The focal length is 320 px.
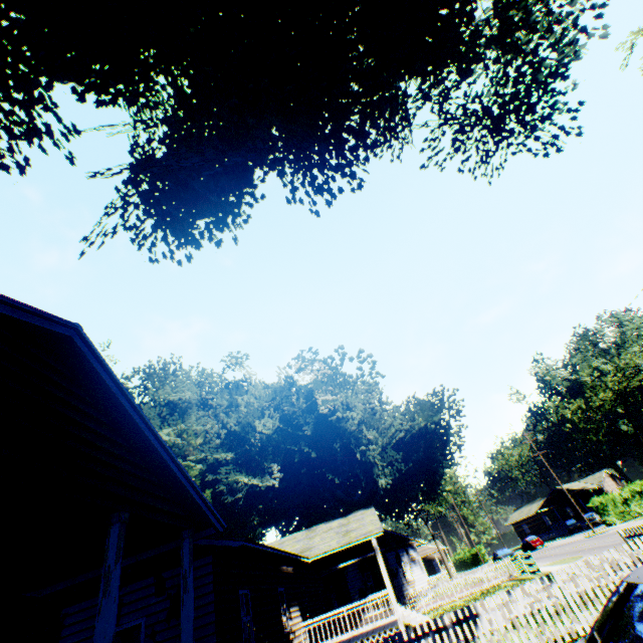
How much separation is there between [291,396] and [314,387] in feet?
7.25

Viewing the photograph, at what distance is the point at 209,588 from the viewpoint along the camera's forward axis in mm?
9688

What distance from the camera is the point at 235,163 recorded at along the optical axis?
11039 mm

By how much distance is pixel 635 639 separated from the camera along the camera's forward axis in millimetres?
2947

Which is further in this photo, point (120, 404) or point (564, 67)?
point (564, 67)

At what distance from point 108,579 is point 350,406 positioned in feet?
74.8

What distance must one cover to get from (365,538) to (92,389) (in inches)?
679

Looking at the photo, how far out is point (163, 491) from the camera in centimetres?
709

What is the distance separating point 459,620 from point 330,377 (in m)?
23.2

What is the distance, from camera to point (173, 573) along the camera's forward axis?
33.1ft

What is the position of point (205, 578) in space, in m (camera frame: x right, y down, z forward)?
(-3.56, 7.87, 9.86)

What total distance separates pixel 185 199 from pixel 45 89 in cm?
521

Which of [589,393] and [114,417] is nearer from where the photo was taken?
[114,417]

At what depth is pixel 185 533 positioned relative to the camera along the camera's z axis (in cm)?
753

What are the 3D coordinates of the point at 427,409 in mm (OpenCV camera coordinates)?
(8685, 7203, 26344)

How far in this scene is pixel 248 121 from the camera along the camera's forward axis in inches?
351

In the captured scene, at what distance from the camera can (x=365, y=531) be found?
60.4 ft

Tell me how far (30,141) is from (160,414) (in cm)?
2401

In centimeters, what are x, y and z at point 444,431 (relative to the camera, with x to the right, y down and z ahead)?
(1026, 917, 2681)

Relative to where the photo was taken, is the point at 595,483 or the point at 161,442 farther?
the point at 595,483

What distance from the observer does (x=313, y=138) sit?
9625mm

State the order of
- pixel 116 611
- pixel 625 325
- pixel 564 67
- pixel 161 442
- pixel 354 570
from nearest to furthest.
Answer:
pixel 116 611 < pixel 161 442 < pixel 564 67 < pixel 354 570 < pixel 625 325

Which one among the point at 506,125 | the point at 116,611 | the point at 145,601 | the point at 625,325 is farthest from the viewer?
the point at 625,325
